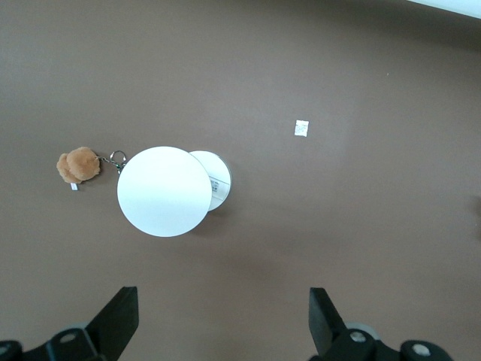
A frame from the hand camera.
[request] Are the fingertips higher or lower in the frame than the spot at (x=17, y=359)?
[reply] The fingertips are higher in the frame.
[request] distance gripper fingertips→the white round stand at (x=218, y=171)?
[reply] Distance is 39.6 cm.
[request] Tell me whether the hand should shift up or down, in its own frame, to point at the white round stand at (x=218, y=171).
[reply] Move up.
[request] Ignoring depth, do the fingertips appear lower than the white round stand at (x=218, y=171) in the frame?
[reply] Yes.
